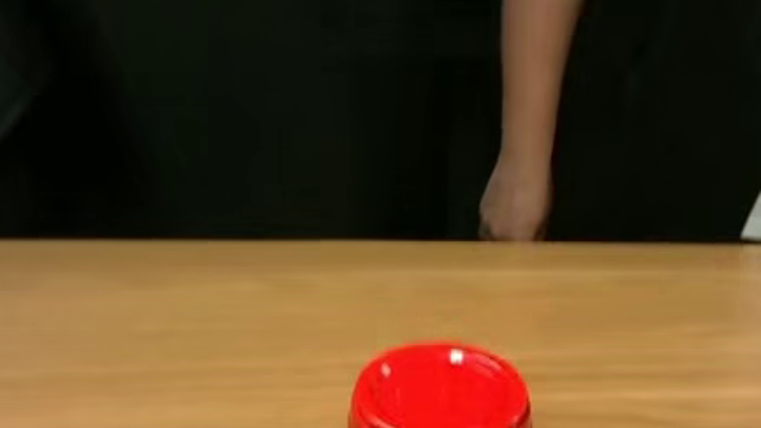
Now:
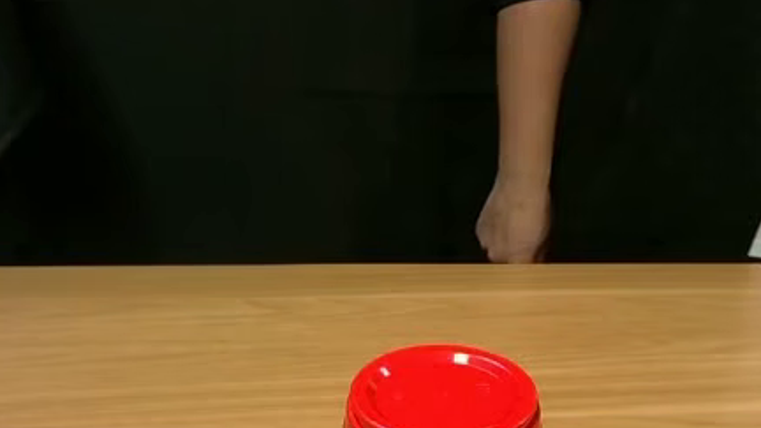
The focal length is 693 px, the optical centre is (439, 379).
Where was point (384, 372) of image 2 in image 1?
[386, 370]
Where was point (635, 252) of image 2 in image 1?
[634, 231]
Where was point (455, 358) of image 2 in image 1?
[452, 356]
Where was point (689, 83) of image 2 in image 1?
[692, 64]
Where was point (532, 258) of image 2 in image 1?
[533, 235]
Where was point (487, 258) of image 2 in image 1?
[490, 234]
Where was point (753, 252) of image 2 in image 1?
[746, 233]
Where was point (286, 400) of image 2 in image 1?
[291, 379]
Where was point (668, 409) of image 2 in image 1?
[658, 393]
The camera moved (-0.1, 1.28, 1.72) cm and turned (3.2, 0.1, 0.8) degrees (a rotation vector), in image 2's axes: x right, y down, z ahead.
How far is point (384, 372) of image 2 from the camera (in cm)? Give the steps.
Match in image 1: (386, 370)
Lens distortion: small
Corrected for the turn = (386, 370) rotated by (-3.2, -0.1, -0.8) degrees = (385, 409)
Parallax in y = 409 - 372 = 37 px
Pixels from centre = 409 - 379 = 30 px
Depth = (focal length * move down - pixels from centre * move ahead) / parallax = (693 * 1.28 - 30 * 1.72) / 37 = (887.04 - 51.6) / 37 = 835.44 / 37 = 22.6 cm
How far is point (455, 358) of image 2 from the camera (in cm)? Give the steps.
Match in image 1: (452, 356)
Lens distortion: small
Corrected for the turn = (452, 356) rotated by (-3.2, -0.1, -0.8) degrees = (451, 395)
Parallax in y = 395 - 358 = 37 px
Pixels from centre = 395 - 379 = 16 px
Depth = (focal length * move down - pixels from centre * move ahead) / parallax = (693 * 1.28 - 16 * 1.72) / 37 = (887.04 - 27.52) / 37 = 859.52 / 37 = 23.2 cm
